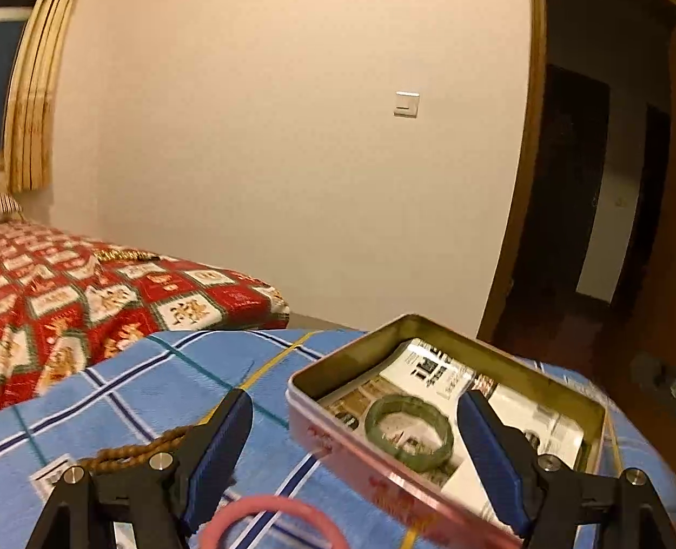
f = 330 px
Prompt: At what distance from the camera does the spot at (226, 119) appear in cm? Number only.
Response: 132.8

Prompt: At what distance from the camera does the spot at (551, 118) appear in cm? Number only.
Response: 210.2

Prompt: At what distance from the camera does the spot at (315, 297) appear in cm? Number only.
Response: 143.9

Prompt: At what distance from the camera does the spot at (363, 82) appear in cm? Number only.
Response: 112.0

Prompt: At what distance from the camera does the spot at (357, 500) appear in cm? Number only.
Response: 16.5

